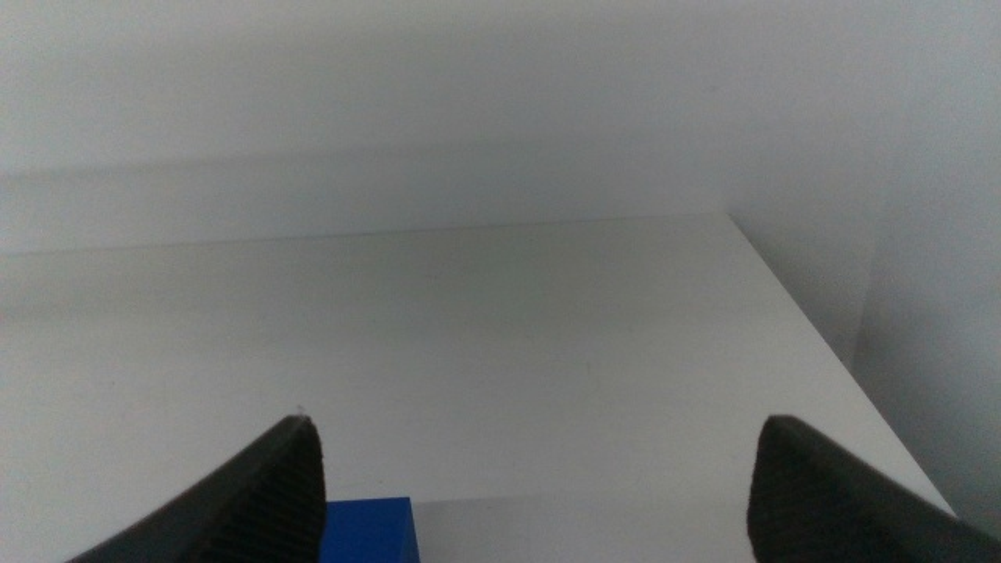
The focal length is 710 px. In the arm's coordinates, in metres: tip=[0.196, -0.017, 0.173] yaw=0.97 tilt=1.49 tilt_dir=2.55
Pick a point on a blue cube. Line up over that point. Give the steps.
Blue cube: pixel (368, 529)
Where the gripper would land: below the picture
Error right in the picture: about -0.065 m
Error up in the picture: about 0.114 m
Picture right, in the arm's axes = (cos(yaw), sin(yaw)) = (cos(0.97), sin(0.97)) = (0.565, 0.825)
Picture up, in the arm's axes = (-sin(yaw), cos(yaw)) = (-0.825, 0.565)
Move = error right * picture right + error up * picture up = -0.065 * (0.565, 0.825) + 0.114 * (-0.825, 0.565) = (-0.131, 0.011) m
Target = tip + move = (0.196, -0.017) + (-0.131, 0.011) = (0.065, -0.006) m
Length of the move = sqrt((-0.131)^2 + 0.011^2) = 0.131 m
Lined up already (within 0.02 m)? 0.131 >= 0.02, so no
